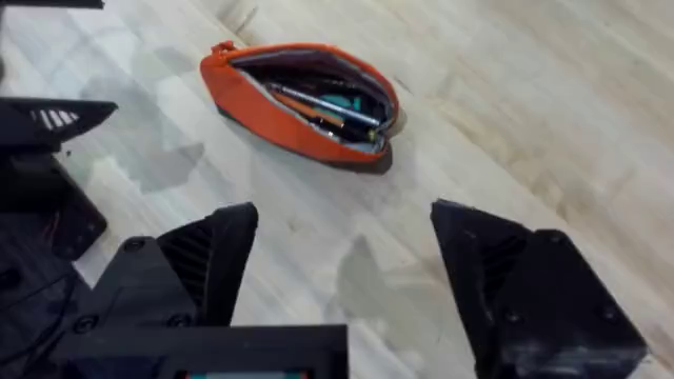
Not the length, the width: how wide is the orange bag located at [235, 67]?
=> 11.3 centimeters
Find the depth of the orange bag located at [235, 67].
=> 39.3 centimeters
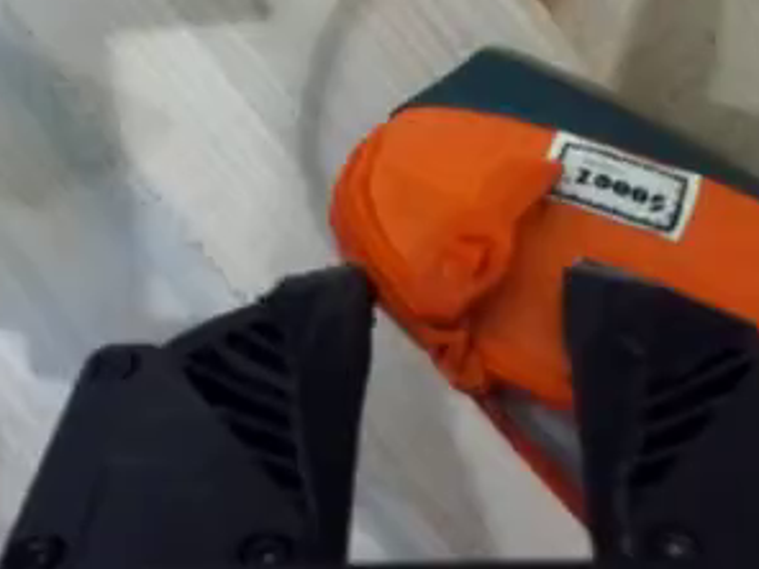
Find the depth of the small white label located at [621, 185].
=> 23.1 centimeters
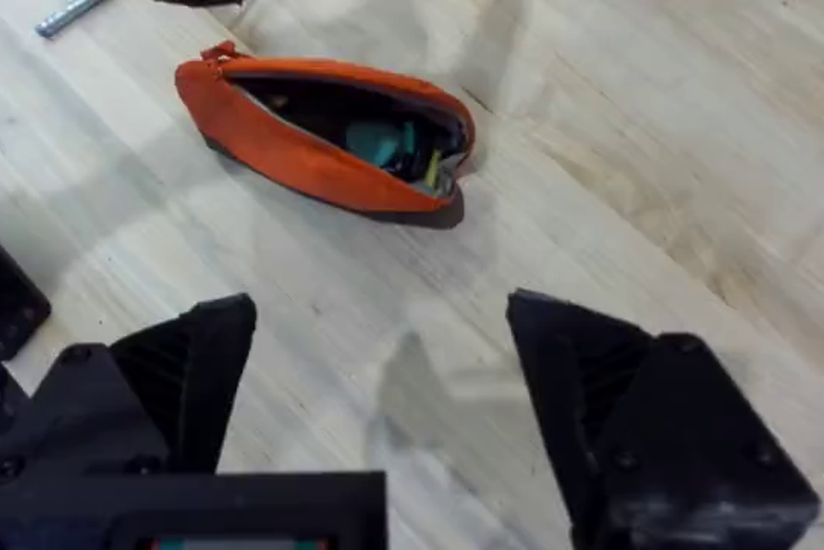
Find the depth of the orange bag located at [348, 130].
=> 43.1 centimeters
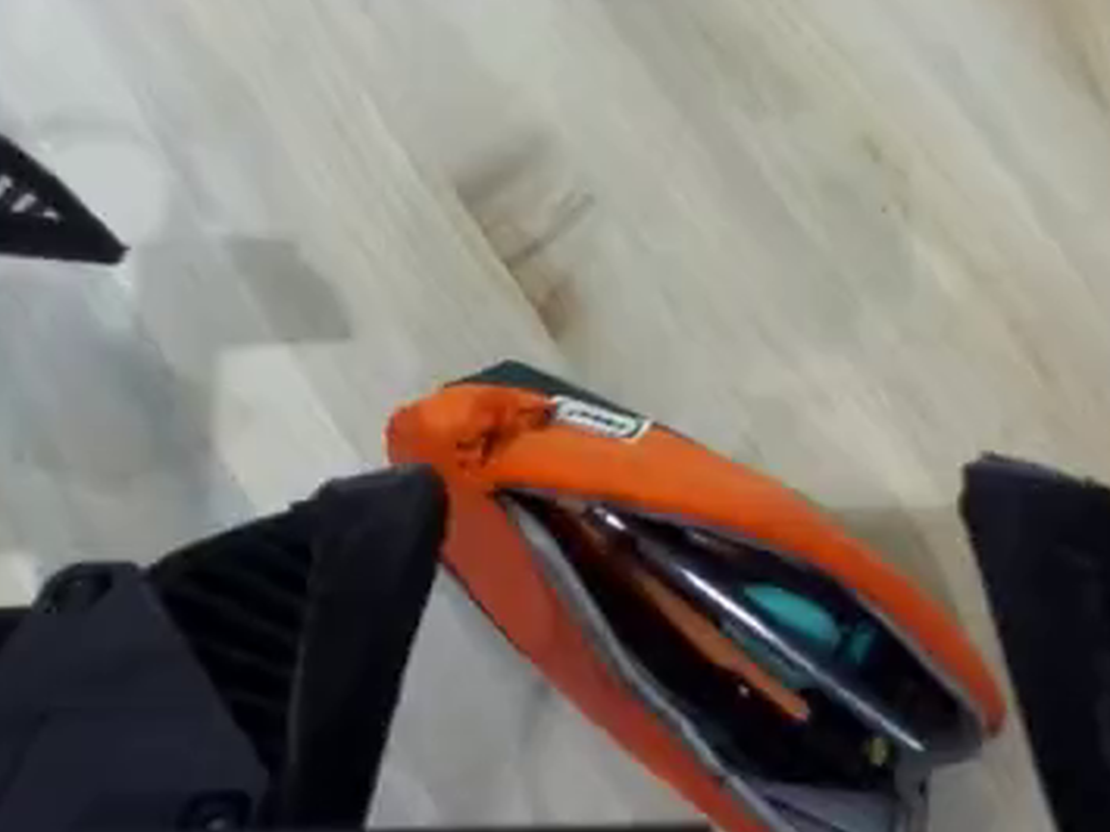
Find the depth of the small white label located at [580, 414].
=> 40.2 centimeters
